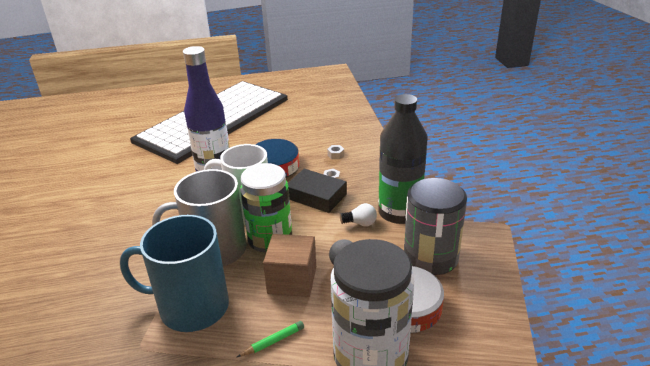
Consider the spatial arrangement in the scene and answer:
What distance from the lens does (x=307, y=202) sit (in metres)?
0.869

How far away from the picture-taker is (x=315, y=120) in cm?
110.2

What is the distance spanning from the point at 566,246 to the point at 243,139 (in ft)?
3.837

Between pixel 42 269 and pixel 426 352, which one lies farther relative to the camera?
pixel 42 269

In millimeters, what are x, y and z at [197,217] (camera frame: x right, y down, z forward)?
(-154, 42, 678)

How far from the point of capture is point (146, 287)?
695 mm

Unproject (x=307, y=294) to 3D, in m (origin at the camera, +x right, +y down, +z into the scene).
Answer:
(-0.023, 0.141, 0.711)

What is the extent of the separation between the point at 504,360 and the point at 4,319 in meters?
0.607

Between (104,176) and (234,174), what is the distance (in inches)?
12.01

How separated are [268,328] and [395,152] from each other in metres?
0.286

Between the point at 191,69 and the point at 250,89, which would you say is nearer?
the point at 191,69

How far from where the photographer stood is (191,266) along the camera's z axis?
622 mm

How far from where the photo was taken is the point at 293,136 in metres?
1.055

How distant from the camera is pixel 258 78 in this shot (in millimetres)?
1275

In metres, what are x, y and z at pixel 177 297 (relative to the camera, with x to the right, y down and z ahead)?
(-0.169, 0.131, 0.641)

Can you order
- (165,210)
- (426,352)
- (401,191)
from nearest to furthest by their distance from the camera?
(426,352)
(165,210)
(401,191)

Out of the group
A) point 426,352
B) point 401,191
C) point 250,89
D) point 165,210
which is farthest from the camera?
point 250,89

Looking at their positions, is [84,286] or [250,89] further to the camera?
[250,89]

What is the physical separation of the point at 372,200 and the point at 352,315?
13.83 inches

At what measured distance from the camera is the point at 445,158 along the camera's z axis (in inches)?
85.81

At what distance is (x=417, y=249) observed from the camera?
0.721 meters

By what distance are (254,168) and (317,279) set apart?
0.559 ft

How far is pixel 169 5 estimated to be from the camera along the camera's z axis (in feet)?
7.241
